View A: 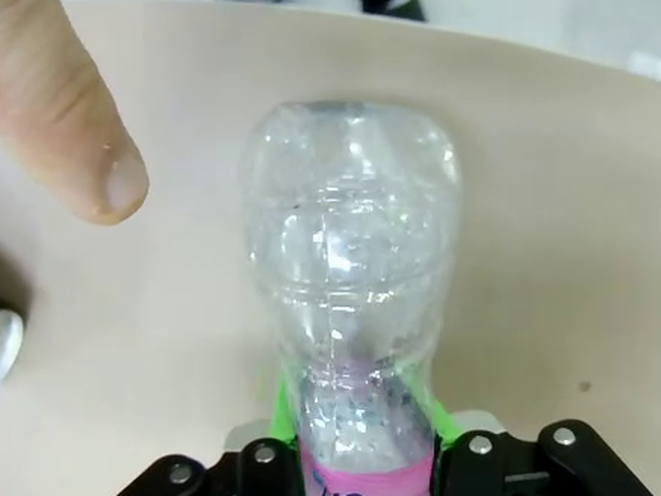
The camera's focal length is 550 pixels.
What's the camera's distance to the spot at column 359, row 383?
118 millimeters

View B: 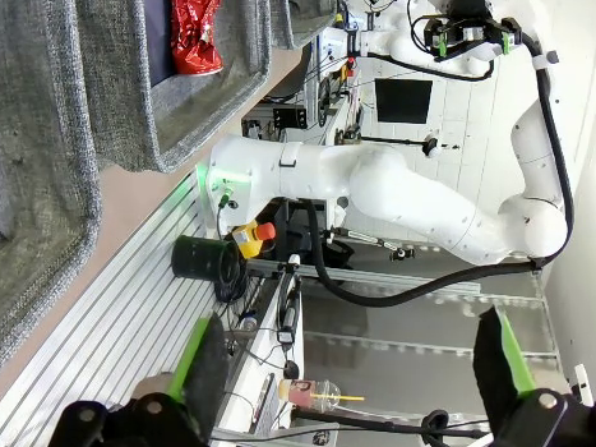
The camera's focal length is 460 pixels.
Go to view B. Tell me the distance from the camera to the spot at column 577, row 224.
3124 millimeters

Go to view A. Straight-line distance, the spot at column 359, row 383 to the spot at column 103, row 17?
143 millimeters

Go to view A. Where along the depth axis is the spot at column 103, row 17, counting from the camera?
164 millimeters

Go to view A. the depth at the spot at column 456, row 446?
105 millimeters

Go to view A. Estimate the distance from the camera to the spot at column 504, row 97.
146 millimeters

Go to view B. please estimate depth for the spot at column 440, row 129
3403 millimeters

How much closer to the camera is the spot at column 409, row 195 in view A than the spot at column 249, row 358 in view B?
882 millimeters

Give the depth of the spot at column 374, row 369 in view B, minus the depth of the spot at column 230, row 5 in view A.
2859 millimeters

